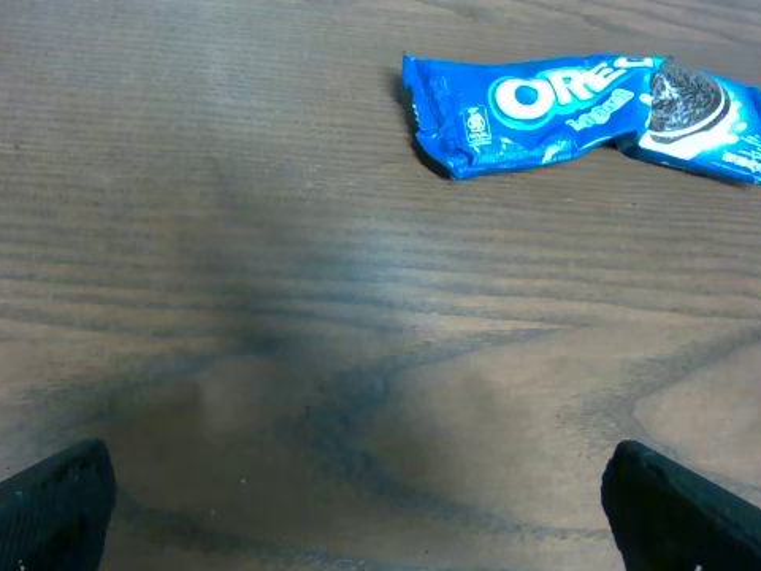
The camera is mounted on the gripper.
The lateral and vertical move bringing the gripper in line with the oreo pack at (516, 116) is 7 centimeters to the right and 4 centimeters up.
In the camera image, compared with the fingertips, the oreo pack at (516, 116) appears higher.
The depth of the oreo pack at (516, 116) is 22 centimeters.
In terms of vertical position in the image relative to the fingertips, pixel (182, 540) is further down.
